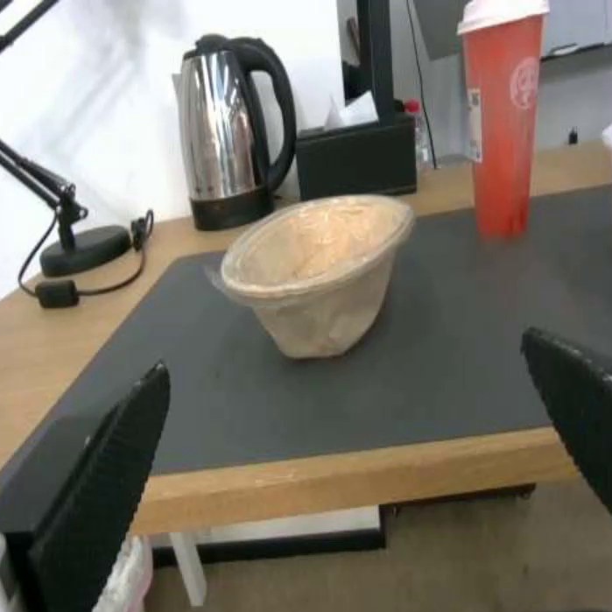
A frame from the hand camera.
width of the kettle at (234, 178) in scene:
19.6 centimeters
